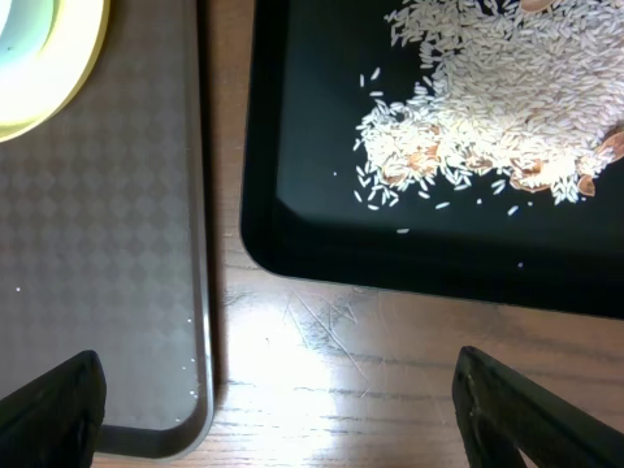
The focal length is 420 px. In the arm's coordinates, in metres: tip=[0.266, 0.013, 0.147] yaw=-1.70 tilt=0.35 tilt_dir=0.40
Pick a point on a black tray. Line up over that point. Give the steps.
Black tray: at (590, 258)
Where the gripper would land: (317, 264)
Error right in the image ≈ 0.142 m
Error up in the image ≈ 0.006 m
Image right, in the arm's axes = (cos(yaw), sin(yaw)) = (cos(-1.70), sin(-1.70)) = (-0.129, -0.992)
Image up, in the arm's axes = (-sin(yaw), cos(yaw)) = (0.992, -0.129)
Move = error right × image right + error up × image up = 0.142 × (-0.129, -0.992) + 0.006 × (0.992, -0.129) = (-0.012, -0.142) m
Target = tip + move = (0.266, 0.013) + (-0.012, -0.142) = (0.254, -0.129) m
Length of the move = √((-0.012)² + (-0.142)²) = 0.143 m
Lined up before the move (within 0.02 m)? 0.143 ≥ 0.02, so no
